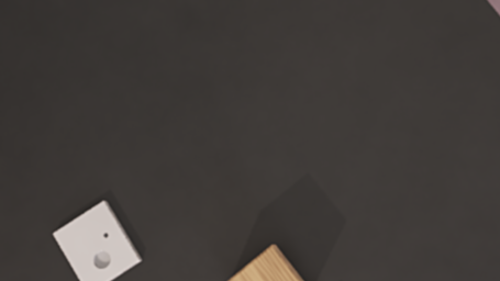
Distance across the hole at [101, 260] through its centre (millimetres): 15 millimeters
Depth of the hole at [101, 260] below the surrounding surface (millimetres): 5 millimeters
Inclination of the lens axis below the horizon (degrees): 80°
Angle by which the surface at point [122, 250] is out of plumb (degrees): 90°
